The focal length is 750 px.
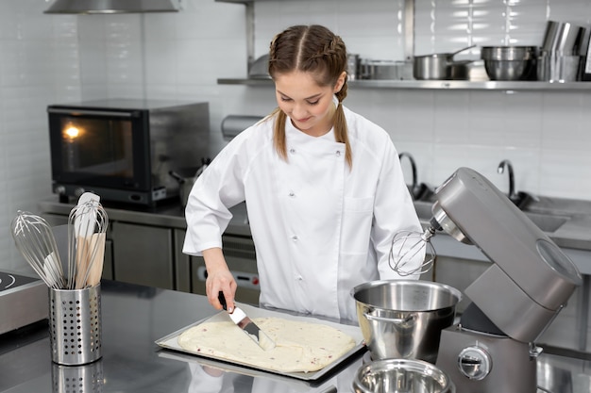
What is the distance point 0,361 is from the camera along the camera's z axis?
1.79 meters

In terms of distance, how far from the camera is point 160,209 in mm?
3902

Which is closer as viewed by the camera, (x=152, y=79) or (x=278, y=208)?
(x=278, y=208)

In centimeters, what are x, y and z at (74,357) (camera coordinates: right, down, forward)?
(-51, 37, 172)

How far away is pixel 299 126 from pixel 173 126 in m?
2.05

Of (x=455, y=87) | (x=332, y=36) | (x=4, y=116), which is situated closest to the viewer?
(x=332, y=36)

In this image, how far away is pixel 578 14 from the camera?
3334 millimetres

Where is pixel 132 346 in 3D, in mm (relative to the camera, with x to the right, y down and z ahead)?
(-399, 368, 1831)

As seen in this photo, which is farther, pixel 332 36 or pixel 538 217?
pixel 538 217

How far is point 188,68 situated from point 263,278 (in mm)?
2399

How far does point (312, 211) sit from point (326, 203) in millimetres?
46

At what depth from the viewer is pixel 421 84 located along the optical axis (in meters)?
3.44

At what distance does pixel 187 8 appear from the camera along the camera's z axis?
4348mm

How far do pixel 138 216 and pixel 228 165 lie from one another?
1.72 metres

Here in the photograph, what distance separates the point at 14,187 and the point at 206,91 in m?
1.21

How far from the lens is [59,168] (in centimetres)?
408

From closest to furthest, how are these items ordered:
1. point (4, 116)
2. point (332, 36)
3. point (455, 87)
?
1. point (332, 36)
2. point (455, 87)
3. point (4, 116)

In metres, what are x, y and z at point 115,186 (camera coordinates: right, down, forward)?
(-0.95, -0.06, 3.96)

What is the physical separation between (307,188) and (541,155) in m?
1.75

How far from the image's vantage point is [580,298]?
3115 mm

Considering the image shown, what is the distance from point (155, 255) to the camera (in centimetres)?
380

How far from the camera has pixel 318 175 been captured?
2.16 meters

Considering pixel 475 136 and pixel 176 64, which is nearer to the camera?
pixel 475 136
